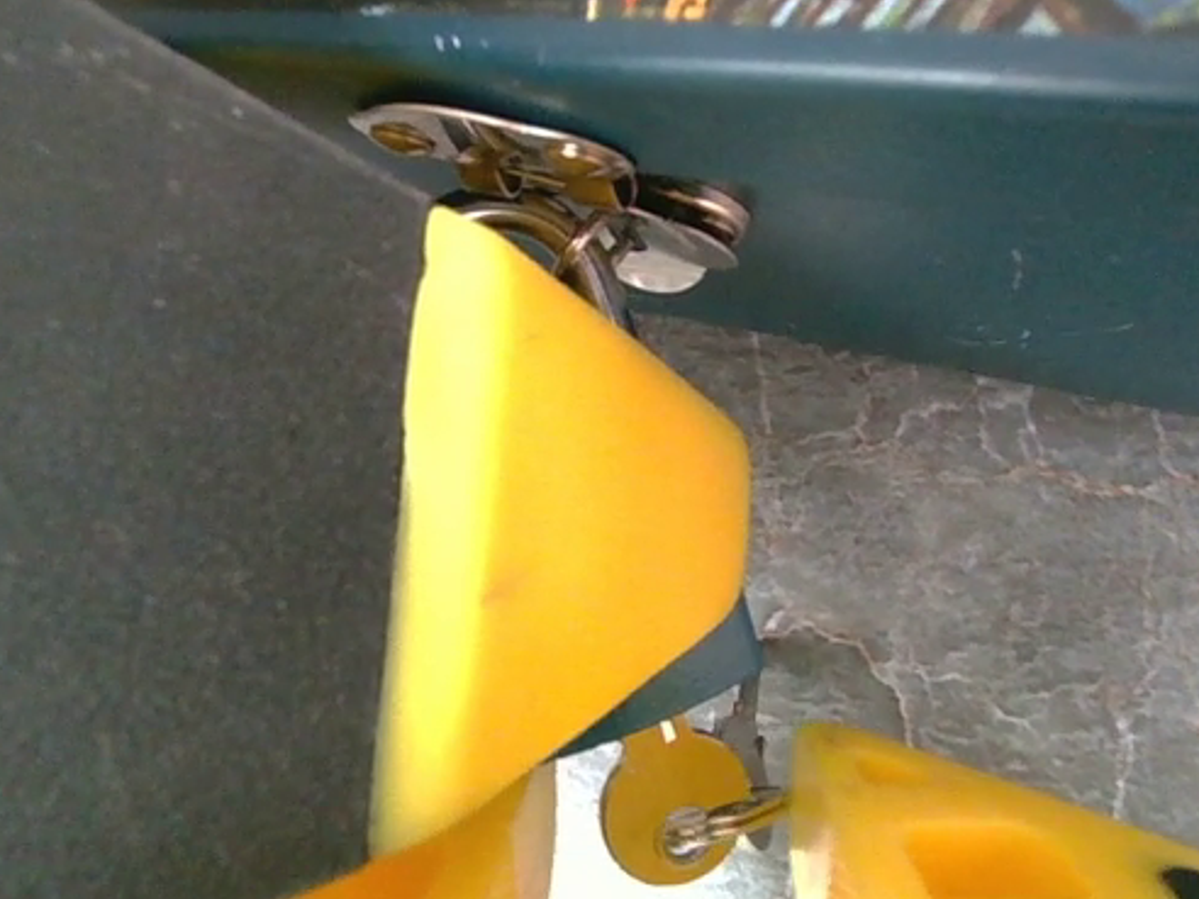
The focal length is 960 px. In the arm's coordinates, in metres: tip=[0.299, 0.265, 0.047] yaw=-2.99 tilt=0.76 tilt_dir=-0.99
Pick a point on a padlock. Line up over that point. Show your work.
Padlock: at (703, 673)
Going straight down, the gripper lands at: (678, 766)
Offset right in the picture ~ 0.008 m
Offset up in the picture ~ 0.010 m
Picture right, in the arm's axes = (cos(yaw), sin(yaw)) = (cos(-2.99), sin(-2.99)) = (-0.989, -0.151)
Picture up, in the arm's axes = (-sin(yaw), cos(yaw)) = (0.151, -0.989)
Move = offset right * picture right + offset up * picture up = 0.008 * (-0.989, -0.151) + 0.010 * (0.151, -0.989) = (-0.006, -0.011) m
New position = tip + move = (0.299, 0.265) + (-0.006, -0.011) = (0.293, 0.254) m
Distance to move = sqrt((-0.006)**2 + (-0.011)**2) = 0.013 m
Lined up to begin with (within 0.02 m)? 0.013 < 0.02, so yes
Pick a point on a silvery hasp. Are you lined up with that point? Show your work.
Silvery hasp: at (532, 154)
Going straight down, the gripper lands at: (678, 766)
Offset right in the picture ~ 0.003 m
Offset up in the picture ~ 0.048 m
Picture right, in the arm's axes = (cos(yaw), sin(yaw)) = (cos(-2.99), sin(-2.99)) = (-0.989, -0.151)
Picture up, in the arm's axes = (-sin(yaw), cos(yaw)) = (0.151, -0.989)
Move = offset right * picture right + offset up * picture up = 0.003 * (-0.989, -0.151) + 0.048 * (0.151, -0.989) = (0.004, -0.048) m
New position = tip + move = (0.299, 0.265) + (0.004, -0.048) = (0.303, 0.217) m
Distance to move = sqrt(0.004**2 + (-0.048)**2) = 0.048 m
Lined up (within 0.02 m)? 0.048 >= 0.02, so no
